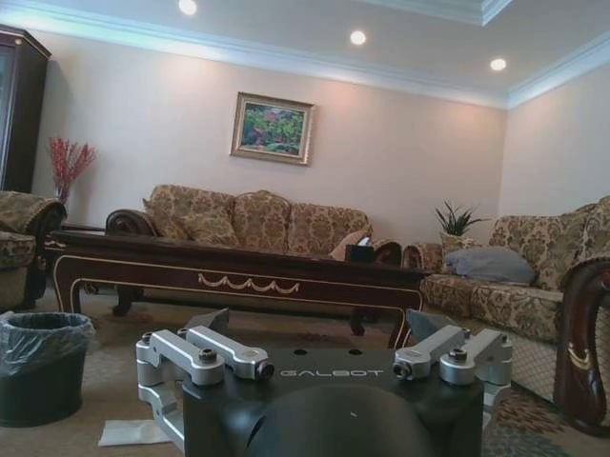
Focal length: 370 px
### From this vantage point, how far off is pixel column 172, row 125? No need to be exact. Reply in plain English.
The camera sees pixel column 172, row 125 at a depth of 147 inches.

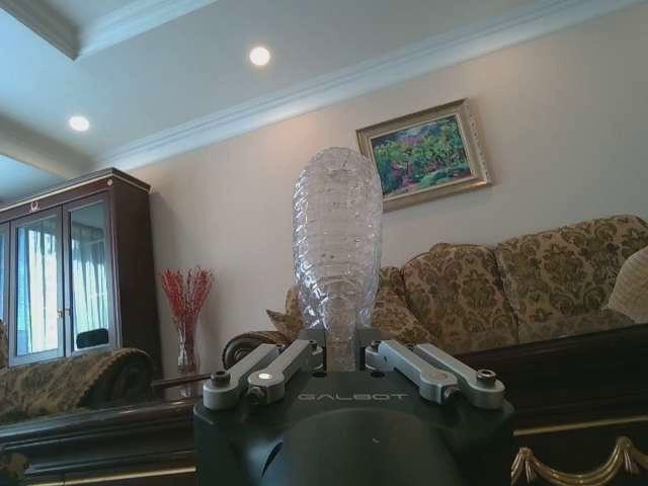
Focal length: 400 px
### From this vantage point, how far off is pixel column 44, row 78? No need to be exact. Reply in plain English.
The camera sees pixel column 44, row 78 at a depth of 103 inches.

